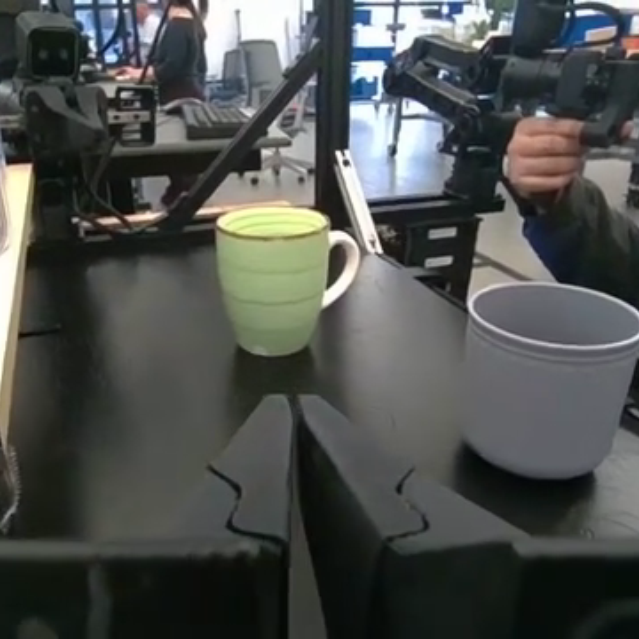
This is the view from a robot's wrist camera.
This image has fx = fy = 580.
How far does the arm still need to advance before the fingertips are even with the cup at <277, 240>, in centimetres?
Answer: Around 30.4 cm
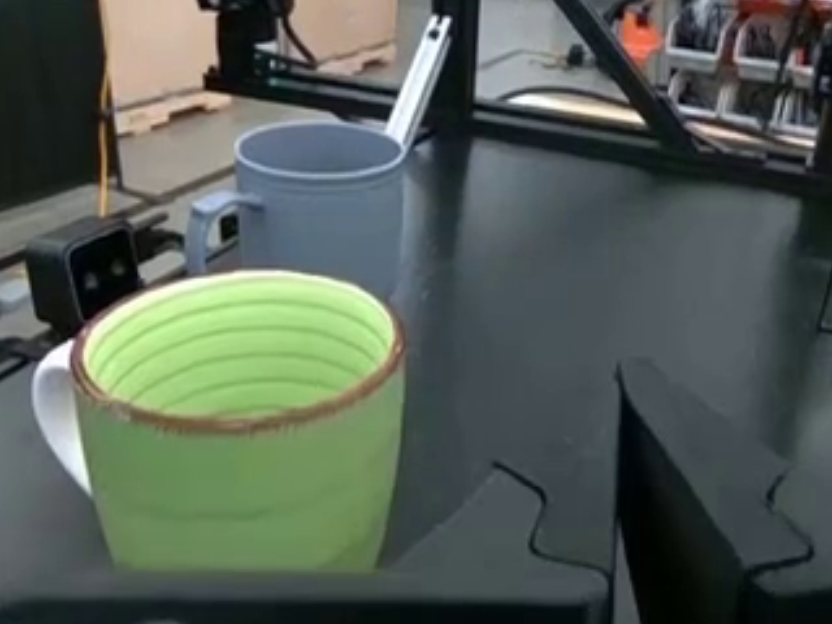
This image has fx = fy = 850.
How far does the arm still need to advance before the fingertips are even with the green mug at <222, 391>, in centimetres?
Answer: Around 14.1 cm
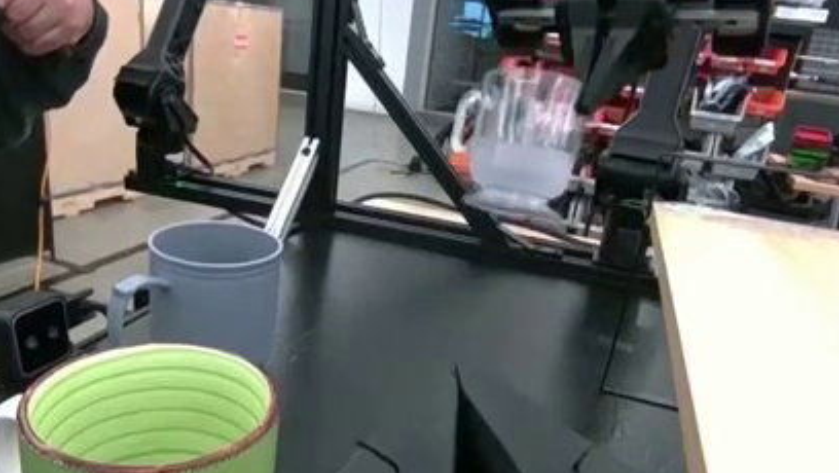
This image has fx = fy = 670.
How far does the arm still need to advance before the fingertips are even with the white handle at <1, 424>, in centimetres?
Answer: Around 13.5 cm
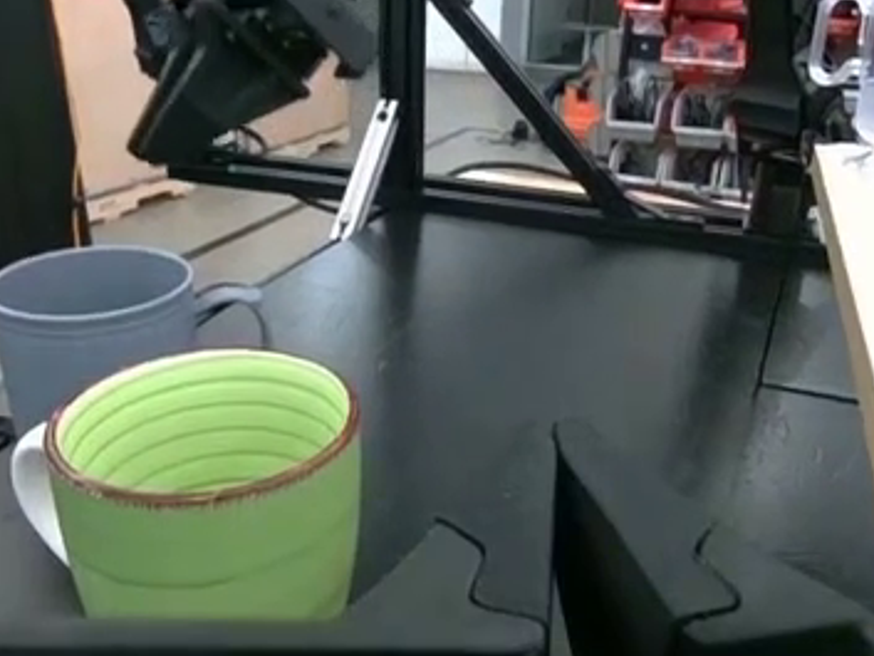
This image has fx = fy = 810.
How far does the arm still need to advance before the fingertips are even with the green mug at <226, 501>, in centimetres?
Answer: Around 8.8 cm
